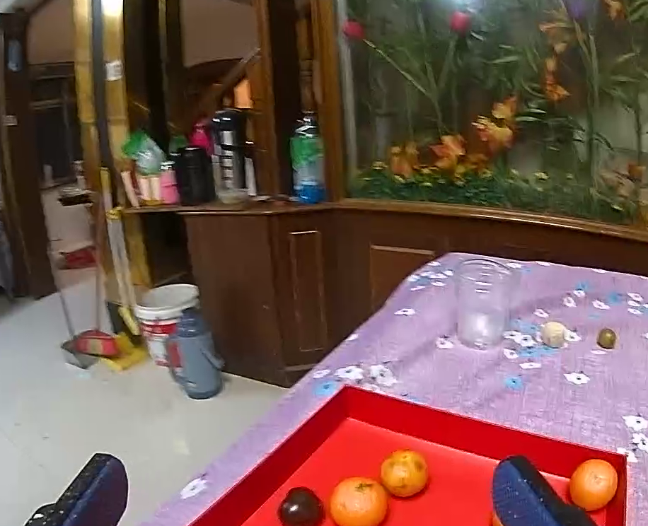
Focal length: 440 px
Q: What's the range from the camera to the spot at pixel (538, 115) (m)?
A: 1.23 meters.
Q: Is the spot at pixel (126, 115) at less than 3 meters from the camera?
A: Yes.
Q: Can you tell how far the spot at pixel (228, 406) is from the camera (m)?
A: 1.62 meters.
